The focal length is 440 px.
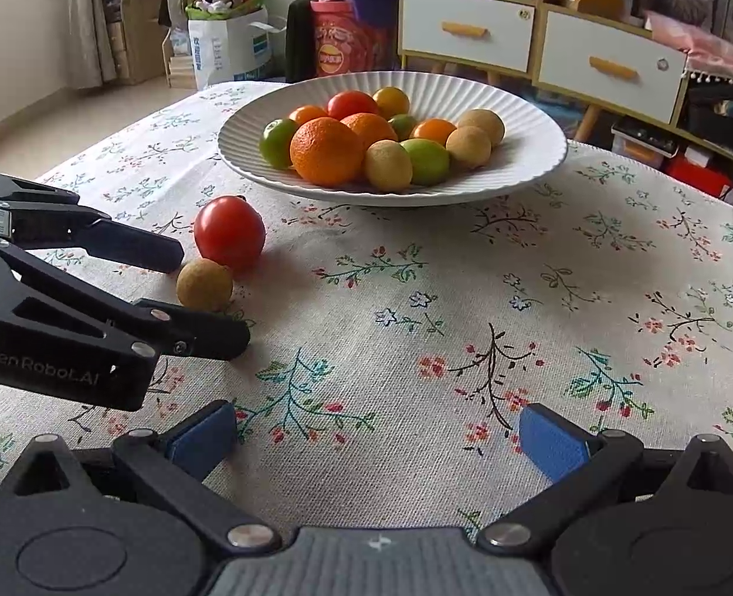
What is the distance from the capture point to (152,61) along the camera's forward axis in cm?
173.7

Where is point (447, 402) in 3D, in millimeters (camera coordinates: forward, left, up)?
(151, -29, -37)

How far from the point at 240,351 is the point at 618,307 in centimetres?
17.1

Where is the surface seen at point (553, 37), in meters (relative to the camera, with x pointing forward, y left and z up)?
(0.837, -0.440, 0.625)

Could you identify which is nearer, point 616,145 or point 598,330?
point 598,330

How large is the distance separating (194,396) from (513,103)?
0.268 m

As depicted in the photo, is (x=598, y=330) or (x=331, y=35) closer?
(x=598, y=330)

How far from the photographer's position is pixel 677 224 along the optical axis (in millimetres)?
244

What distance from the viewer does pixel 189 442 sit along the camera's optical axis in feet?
0.314

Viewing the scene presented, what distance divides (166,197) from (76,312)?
18.6 centimetres

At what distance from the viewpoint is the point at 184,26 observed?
1325 millimetres

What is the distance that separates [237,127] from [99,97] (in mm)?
2058

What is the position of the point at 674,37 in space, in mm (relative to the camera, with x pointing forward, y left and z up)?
(675, -695, 603)

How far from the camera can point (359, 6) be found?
3.455 ft

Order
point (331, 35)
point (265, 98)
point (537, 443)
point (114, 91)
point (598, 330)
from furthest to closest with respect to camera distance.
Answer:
point (114, 91)
point (331, 35)
point (265, 98)
point (598, 330)
point (537, 443)

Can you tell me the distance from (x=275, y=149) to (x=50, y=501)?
7.84 inches

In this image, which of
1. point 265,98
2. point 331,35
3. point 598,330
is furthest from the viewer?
point 331,35

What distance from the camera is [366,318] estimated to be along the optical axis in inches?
7.02

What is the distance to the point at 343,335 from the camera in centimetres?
17.3

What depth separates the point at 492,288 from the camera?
7.52 inches

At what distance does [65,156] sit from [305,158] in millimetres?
1461

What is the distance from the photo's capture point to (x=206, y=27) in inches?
48.89
